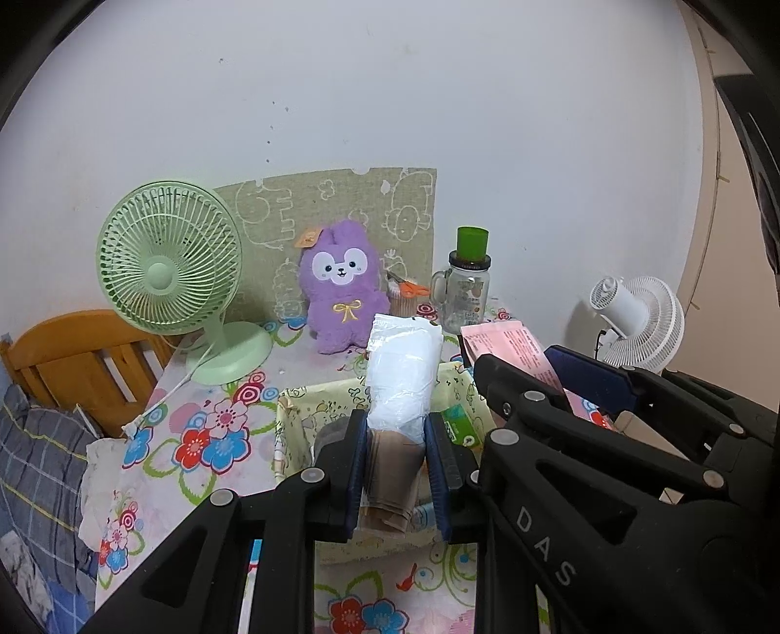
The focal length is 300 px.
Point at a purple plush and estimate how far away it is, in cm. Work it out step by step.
Pixel: (341, 287)
Endpoints: (304, 295), (379, 278)
Size in the image = √((379 − 304)² + (295 − 278)²) = 77 px
Real size ≈ 12.8 cm
Distance from the camera = focal length × real size / size in the image = 300 × 12.8 / 77 = 49.9 cm
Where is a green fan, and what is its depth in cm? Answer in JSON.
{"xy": [167, 272], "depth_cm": 27.4}
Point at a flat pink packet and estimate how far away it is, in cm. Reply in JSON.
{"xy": [507, 346], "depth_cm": 14.3}
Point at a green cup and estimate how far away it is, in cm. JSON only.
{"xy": [472, 243], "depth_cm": 45.0}
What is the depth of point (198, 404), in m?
0.386
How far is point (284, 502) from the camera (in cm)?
6.1
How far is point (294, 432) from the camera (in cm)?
27.5
